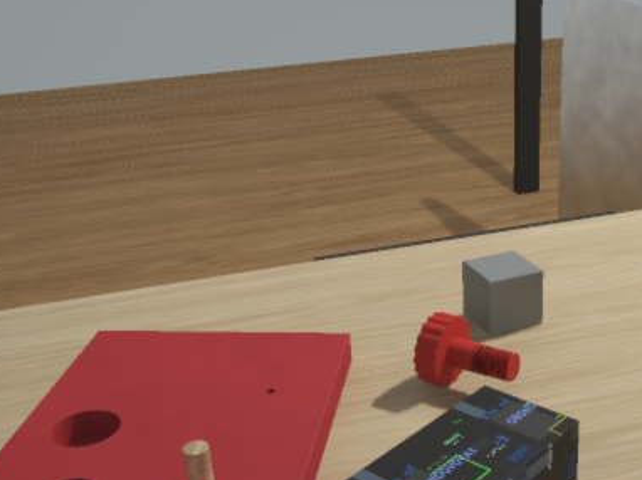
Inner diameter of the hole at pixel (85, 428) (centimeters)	3
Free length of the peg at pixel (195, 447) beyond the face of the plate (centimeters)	2
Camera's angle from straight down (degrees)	68
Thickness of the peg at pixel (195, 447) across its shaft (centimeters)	1
